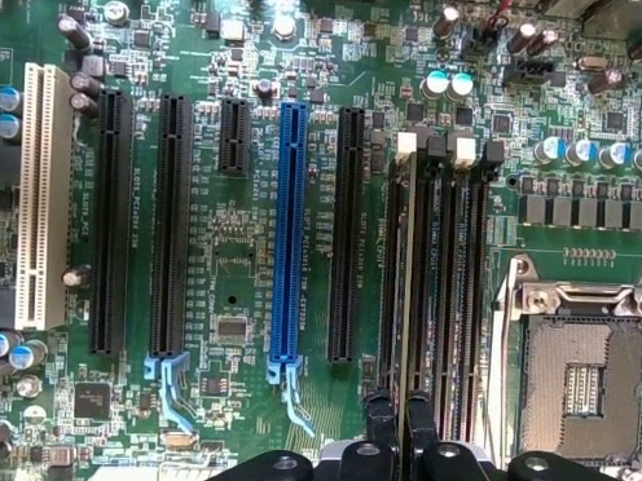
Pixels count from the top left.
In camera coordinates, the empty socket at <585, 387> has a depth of 18.7 centimetres.
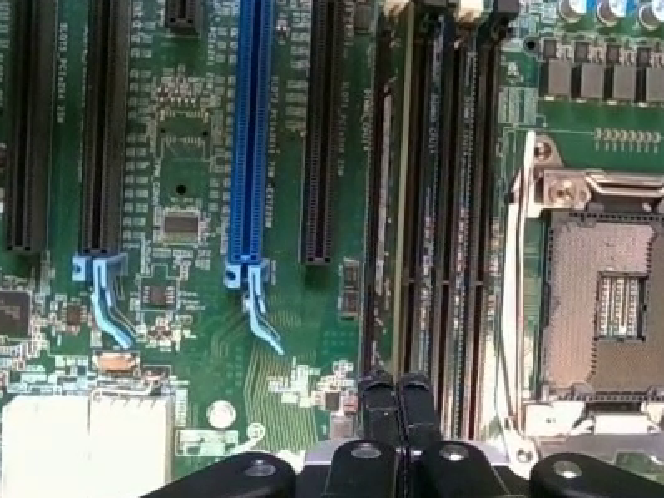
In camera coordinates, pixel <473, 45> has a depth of 19.1 centimetres.
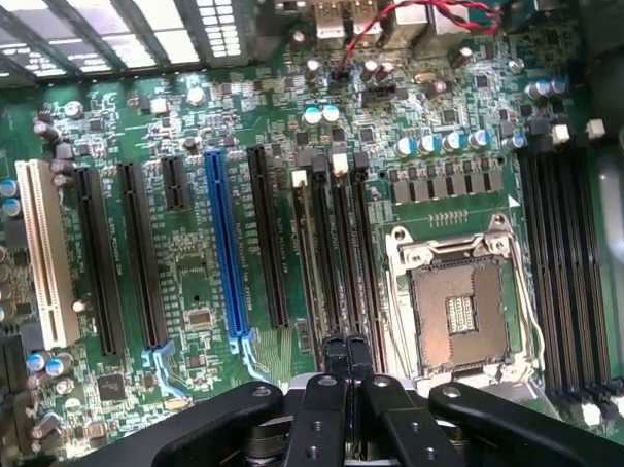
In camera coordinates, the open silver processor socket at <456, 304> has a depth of 21.6 centimetres.
